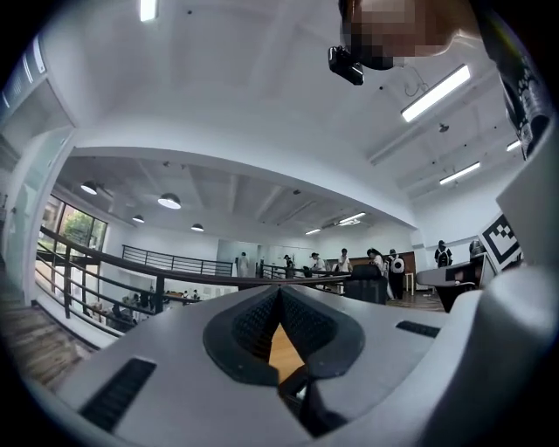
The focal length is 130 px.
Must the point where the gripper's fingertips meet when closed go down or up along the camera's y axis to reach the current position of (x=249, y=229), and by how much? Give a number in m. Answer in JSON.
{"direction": "down", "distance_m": 0.340}

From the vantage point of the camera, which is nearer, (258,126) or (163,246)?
(258,126)

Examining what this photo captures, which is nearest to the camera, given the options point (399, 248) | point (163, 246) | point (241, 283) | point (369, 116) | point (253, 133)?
point (241, 283)

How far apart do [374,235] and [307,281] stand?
16.255 ft

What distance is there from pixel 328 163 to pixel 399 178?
9.759 ft

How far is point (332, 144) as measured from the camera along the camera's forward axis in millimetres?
2169

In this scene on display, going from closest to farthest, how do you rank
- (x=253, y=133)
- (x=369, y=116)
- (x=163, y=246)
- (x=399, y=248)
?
1. (x=253, y=133)
2. (x=369, y=116)
3. (x=399, y=248)
4. (x=163, y=246)

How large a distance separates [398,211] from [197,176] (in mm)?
5795

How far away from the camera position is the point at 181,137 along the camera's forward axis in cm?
112.8

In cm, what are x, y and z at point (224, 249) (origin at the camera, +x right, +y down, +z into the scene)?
(-250.1, 131.5, 580.3)

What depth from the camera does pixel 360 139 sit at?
2292mm

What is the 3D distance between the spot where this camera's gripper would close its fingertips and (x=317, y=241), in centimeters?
740.0

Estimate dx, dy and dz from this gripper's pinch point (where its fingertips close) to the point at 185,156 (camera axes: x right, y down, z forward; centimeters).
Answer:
(-100.8, -74.6, 105.2)

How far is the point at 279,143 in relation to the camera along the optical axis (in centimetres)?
163.6

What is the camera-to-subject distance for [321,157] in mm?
1899

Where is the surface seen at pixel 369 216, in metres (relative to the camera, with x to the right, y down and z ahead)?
(3.671, -0.165, 4.769)

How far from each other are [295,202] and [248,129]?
3.760 meters

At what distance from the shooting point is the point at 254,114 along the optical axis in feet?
5.394

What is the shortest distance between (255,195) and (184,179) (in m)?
2.575

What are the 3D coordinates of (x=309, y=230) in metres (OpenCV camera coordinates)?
(1.612, 0.475, 6.794)

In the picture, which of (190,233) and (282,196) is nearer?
(282,196)

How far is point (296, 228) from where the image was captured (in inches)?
271.15

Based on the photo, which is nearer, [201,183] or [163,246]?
[201,183]

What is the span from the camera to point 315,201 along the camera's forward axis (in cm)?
470.1

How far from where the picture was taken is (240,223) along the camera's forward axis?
6168 mm

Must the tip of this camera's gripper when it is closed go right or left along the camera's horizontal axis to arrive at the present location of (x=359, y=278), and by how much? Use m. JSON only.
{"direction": "right", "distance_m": 0.877}

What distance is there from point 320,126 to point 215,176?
328.3 centimetres
